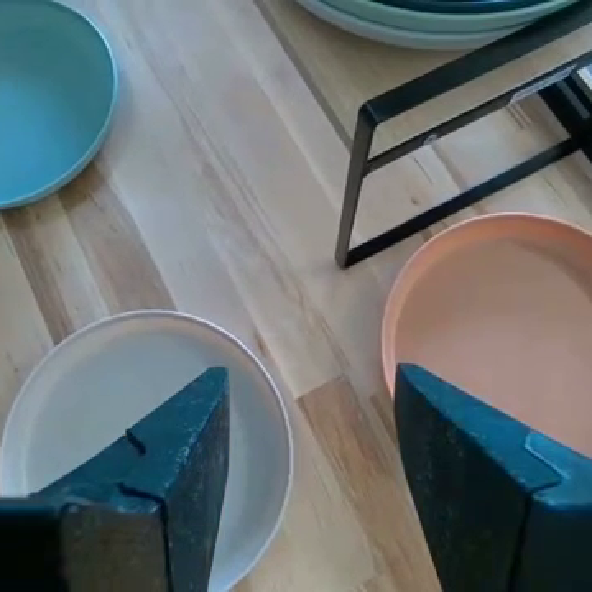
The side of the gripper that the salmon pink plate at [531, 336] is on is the right.
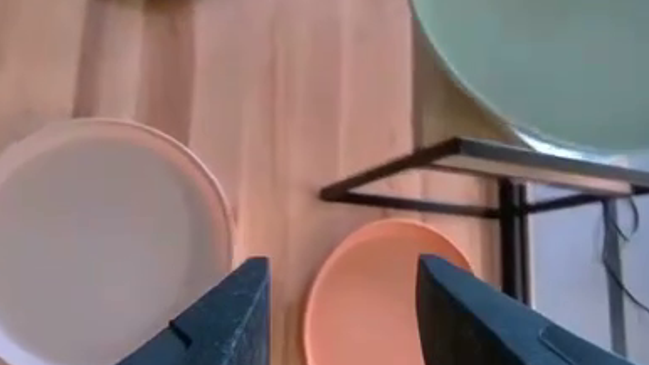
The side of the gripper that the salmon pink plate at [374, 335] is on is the right.
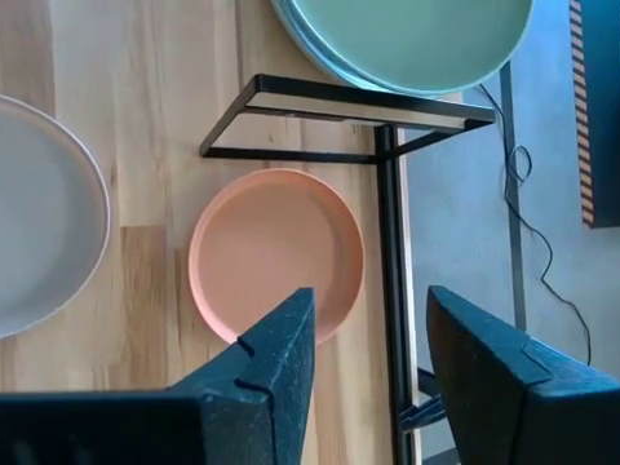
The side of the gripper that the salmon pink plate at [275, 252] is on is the left.
